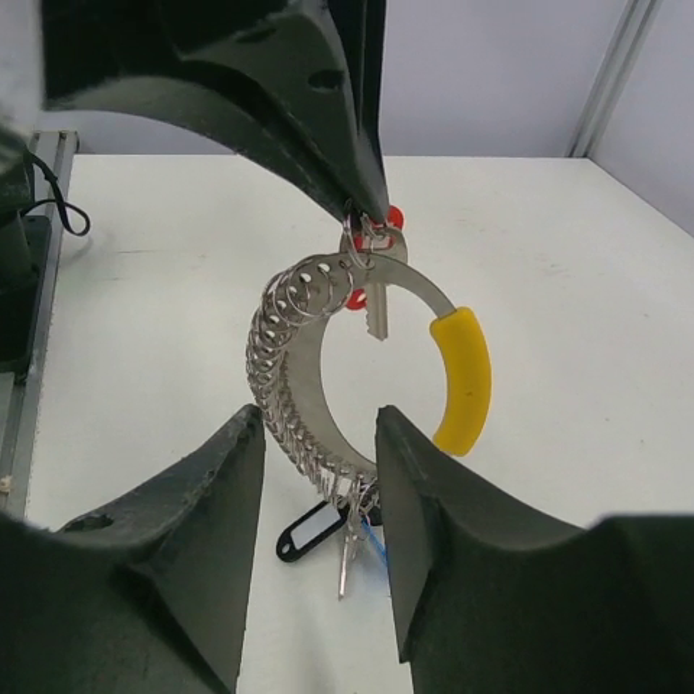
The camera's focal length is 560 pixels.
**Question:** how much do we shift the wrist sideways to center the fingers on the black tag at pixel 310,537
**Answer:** 0.8 centimeters to the left, more or less.

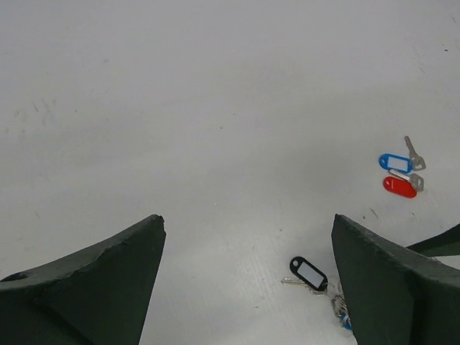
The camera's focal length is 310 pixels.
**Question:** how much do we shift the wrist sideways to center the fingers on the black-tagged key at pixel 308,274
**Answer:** 6.7 centimeters to the right, more or less.

